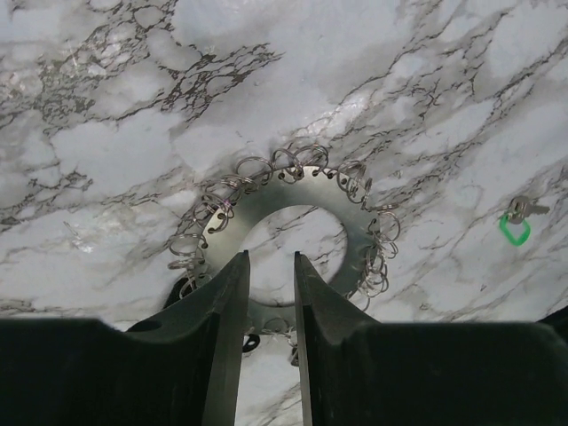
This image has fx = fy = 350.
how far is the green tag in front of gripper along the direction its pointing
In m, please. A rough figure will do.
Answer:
0.11 m
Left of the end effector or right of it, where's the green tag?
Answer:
right
